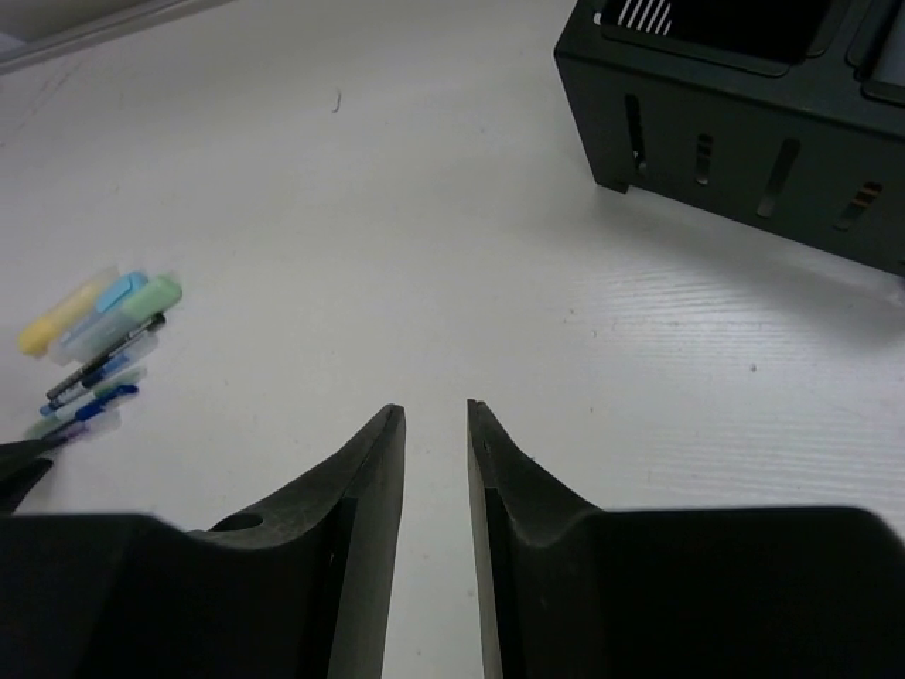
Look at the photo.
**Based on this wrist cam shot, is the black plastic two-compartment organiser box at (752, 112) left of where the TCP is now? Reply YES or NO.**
NO

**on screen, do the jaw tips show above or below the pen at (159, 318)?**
In the photo, the jaw tips are below the pen at (159, 318).

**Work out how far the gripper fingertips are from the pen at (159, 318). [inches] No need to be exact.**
It's 15 in.

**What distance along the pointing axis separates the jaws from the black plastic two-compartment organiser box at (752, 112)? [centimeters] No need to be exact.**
Roughly 10 cm ahead of the tips.

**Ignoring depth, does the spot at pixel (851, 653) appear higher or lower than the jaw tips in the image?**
In the image, the spot at pixel (851, 653) appears lower than the jaw tips.

